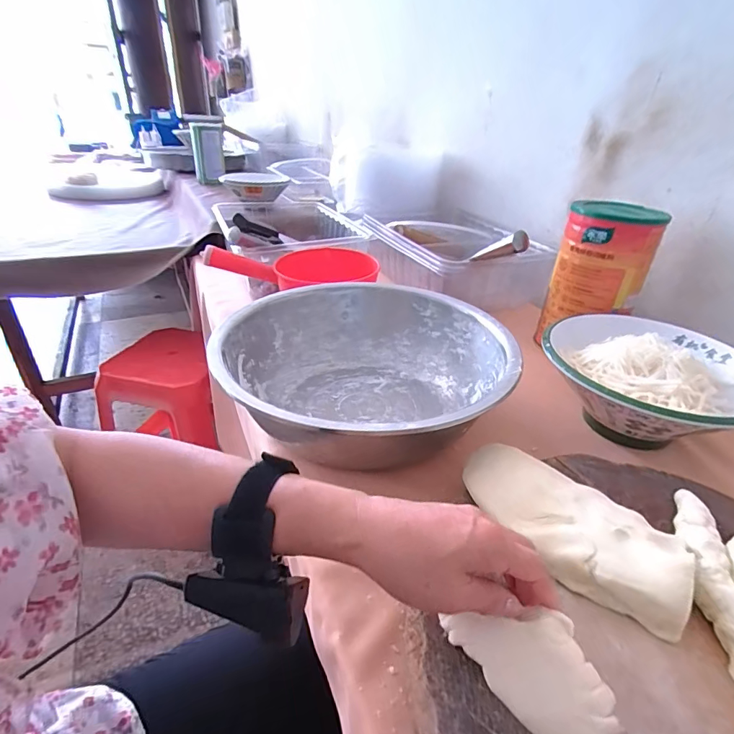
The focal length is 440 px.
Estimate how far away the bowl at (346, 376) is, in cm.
53.4
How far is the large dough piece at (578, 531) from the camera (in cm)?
34.7
